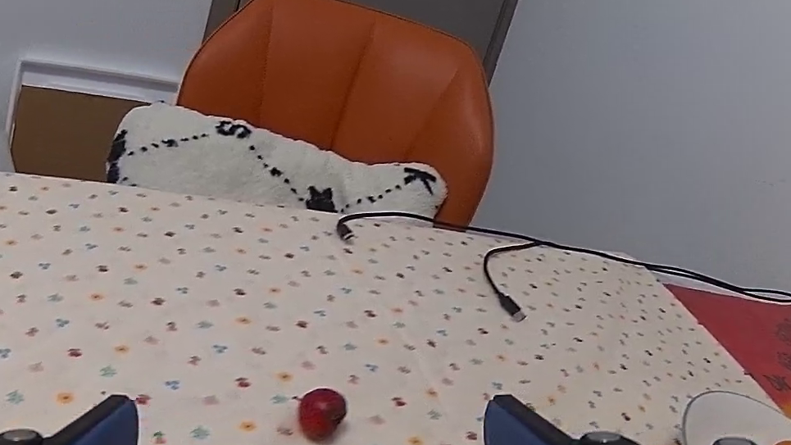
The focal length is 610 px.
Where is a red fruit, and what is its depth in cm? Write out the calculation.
Location: (321, 408)
Opposite edges: (322, 388), (322, 440)
Span in pixels = 440 - 388 = 52 px
True span ≈ 2.5 cm
Distance from the camera = focal length * true span / span in pixels = 610 * 2.5 / 52 = 29.3 cm
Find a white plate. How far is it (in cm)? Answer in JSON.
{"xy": [713, 415], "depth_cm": 34.8}
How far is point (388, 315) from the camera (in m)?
0.415
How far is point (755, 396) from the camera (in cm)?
44.7
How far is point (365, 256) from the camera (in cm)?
48.4
